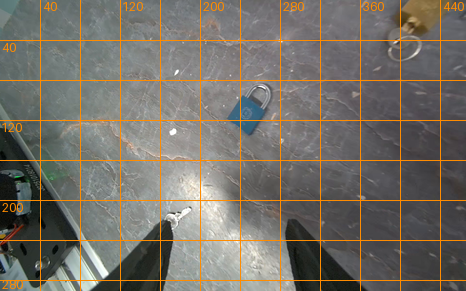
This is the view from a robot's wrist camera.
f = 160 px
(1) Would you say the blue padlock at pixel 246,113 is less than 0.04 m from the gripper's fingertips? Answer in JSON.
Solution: {"result": false}
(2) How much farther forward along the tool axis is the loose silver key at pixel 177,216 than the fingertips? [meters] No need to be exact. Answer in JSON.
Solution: {"result_m": 0.05}
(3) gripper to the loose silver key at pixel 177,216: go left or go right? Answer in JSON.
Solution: {"result": "left"}
